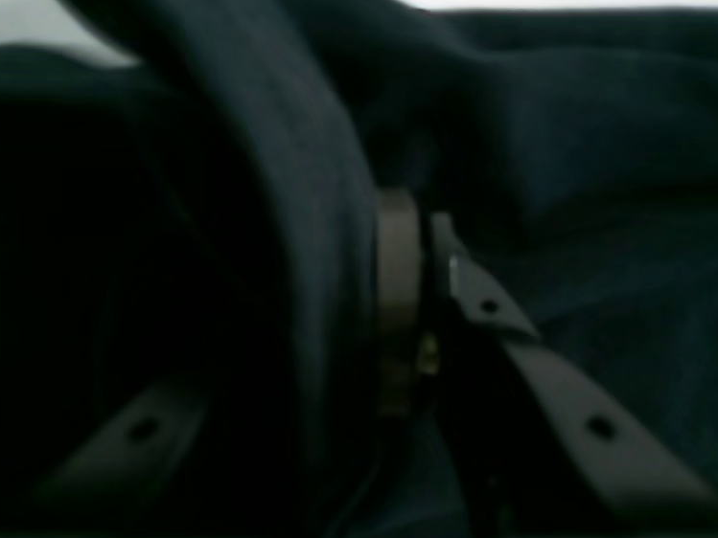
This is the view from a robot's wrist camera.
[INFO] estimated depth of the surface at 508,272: 13.1 cm.
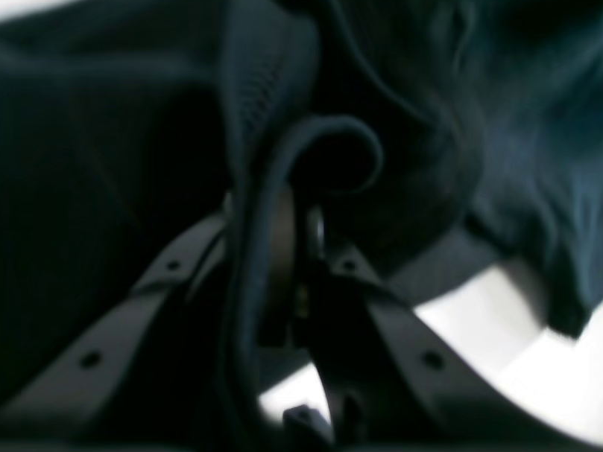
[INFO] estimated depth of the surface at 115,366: 5.9 cm.
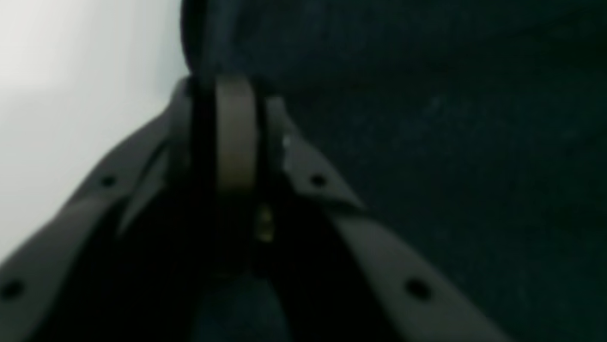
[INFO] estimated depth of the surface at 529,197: 16.7 cm.
